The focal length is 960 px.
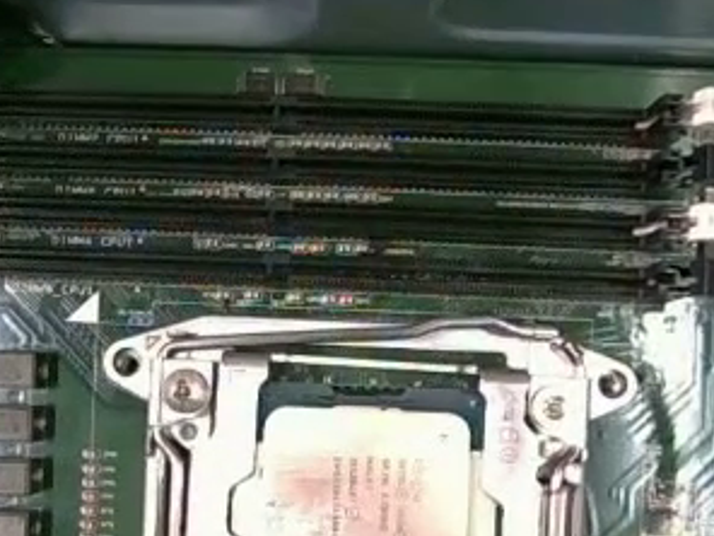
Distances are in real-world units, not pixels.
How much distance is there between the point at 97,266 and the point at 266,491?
5.6 cm

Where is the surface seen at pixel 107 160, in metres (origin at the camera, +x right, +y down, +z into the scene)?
(-0.049, -0.021, 0.188)

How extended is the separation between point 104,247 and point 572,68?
3.87 inches

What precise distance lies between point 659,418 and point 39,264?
0.126m

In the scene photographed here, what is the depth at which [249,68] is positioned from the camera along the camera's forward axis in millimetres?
194

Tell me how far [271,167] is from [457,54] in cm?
4.3

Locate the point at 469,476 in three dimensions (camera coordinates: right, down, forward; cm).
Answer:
(2.1, 3.9, 18.0)

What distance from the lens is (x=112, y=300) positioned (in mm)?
187

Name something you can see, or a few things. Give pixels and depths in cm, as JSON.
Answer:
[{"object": "cpu", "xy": [365, 510], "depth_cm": 17.6}]

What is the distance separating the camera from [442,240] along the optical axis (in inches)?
7.48

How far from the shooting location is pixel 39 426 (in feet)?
0.594

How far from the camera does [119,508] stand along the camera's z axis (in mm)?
182

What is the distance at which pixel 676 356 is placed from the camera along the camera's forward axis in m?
0.192

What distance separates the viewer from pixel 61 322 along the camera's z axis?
7.32 inches

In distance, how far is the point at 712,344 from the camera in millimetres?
192
